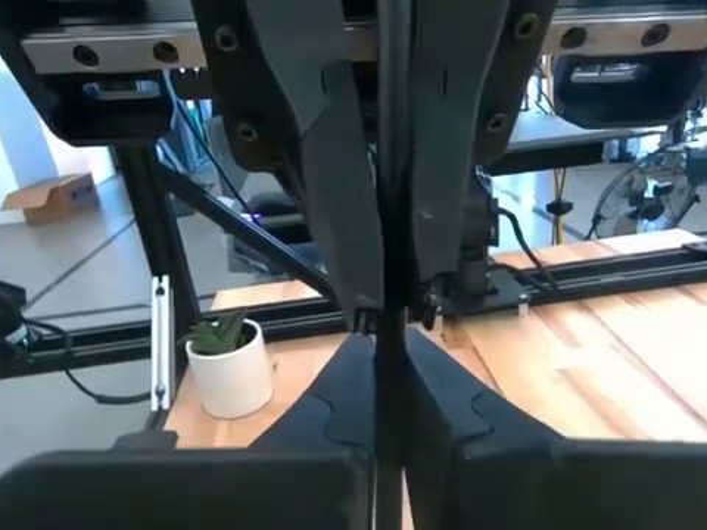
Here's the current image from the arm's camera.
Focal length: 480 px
The camera's distance to the point at (558, 97) comes out to 0.142 m.
From where the picture was taken, the point at (613, 71) is about 0.144 m away.
In this photo, of the point at (161, 231) and the point at (508, 267), the more distant one is the point at (508, 267).
Weighing the point at (672, 74) against the point at (196, 401) for camera distance, the nearer is the point at (672, 74).
